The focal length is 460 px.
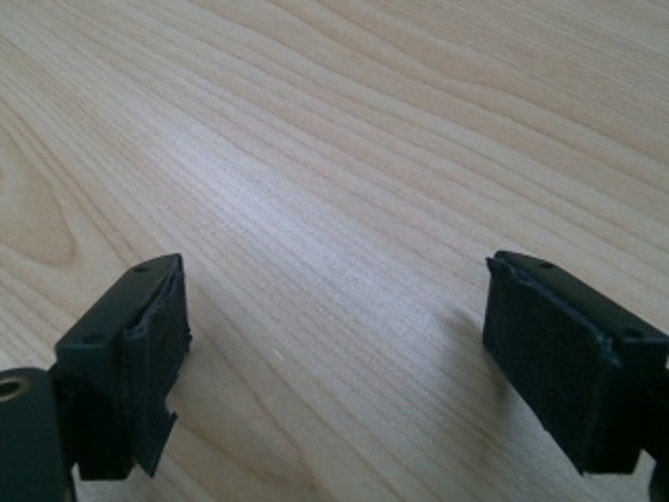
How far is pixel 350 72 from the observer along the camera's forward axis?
0.505ft

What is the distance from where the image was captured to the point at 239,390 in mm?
99

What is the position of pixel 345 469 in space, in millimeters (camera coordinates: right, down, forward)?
(2, 45, 93)

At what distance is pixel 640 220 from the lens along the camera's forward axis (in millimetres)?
131

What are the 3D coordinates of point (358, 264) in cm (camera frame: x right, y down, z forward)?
(0.6, 0.3, 11.7)

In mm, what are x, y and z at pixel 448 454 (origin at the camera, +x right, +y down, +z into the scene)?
(23, 42, 96)

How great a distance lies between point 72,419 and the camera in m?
0.06

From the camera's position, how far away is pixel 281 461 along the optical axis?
0.09 meters

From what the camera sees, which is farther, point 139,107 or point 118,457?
point 139,107

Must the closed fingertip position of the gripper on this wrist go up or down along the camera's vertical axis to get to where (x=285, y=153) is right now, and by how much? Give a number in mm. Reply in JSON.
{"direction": "up", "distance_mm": 35}

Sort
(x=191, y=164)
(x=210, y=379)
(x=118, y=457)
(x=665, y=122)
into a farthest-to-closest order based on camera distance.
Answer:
1. (x=665, y=122)
2. (x=191, y=164)
3. (x=210, y=379)
4. (x=118, y=457)

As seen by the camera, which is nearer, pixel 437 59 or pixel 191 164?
pixel 191 164

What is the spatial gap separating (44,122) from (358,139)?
0.321 ft

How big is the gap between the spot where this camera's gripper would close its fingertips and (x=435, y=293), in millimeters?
25

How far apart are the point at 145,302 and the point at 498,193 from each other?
10.1 centimetres

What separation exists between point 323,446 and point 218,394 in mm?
25

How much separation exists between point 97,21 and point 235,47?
0.178ft

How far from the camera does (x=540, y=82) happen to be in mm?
157

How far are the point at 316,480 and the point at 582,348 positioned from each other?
0.185 ft

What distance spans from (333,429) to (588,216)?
91mm

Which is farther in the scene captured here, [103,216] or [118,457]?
[103,216]

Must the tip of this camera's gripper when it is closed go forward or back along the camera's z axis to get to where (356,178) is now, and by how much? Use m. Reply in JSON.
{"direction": "forward", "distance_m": 0.018}

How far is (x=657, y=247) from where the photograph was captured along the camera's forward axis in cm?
12.6

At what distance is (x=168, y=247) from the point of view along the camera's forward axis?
116 mm

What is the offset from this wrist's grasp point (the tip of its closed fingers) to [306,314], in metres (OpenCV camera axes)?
(-0.007, 0.009, -0.004)

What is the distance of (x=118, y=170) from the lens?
5.00 inches

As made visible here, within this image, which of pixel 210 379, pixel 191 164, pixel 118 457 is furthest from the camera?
pixel 191 164
